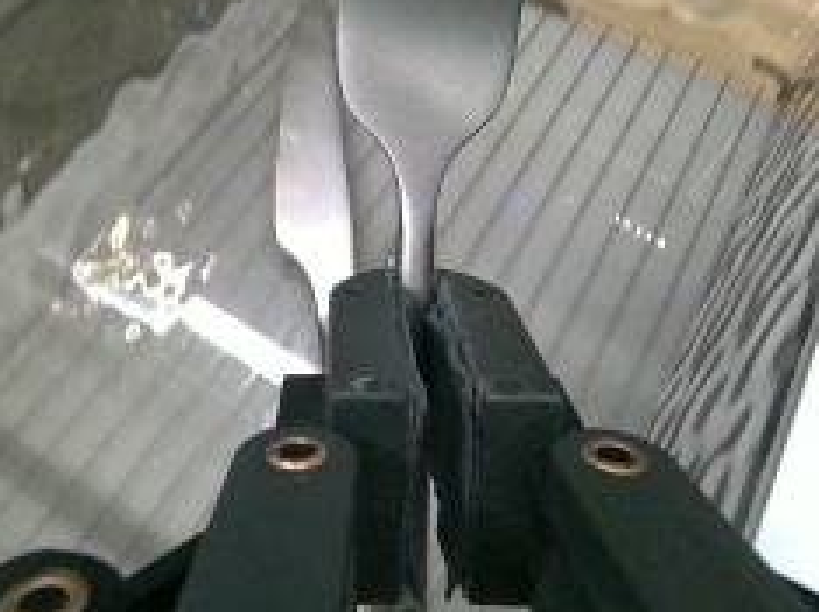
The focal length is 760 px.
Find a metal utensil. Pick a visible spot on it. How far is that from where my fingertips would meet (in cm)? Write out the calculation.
Where the fingertips would meet: at (395, 335), depth ≈ 11.2 cm
Metal utensil: at (313, 197), depth ≈ 21.3 cm
Ahead = object depth - fingertip depth = 21.3 - 11.2 = 10.1 cm
Right of the fingertips ≈ -1.5 cm
Down from the fingertips ≈ -3.1 cm
Total distance = √(ahead² + right² + down²) = √(10.1² + (-1.5)² + (-3.1)²) = 10.7 cm
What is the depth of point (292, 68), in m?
0.239
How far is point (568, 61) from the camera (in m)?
0.243
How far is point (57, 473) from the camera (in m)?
0.180
